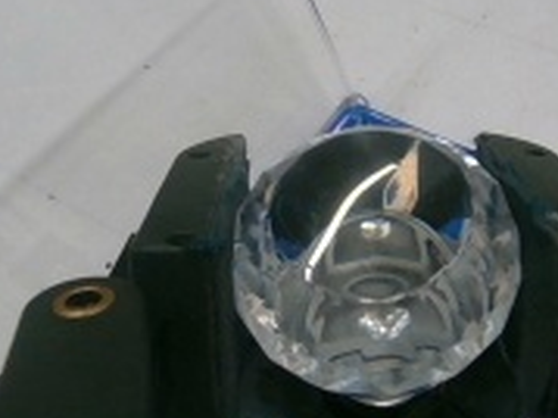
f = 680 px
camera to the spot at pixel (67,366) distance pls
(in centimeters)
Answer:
~6.8 cm
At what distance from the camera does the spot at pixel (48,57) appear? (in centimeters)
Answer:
~22.6 cm
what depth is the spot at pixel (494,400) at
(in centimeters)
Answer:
~10.1 cm
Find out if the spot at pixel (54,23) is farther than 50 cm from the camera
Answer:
No
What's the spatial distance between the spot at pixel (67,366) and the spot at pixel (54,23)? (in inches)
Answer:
~7.6 in
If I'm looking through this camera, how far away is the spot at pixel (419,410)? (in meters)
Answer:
~0.098 m
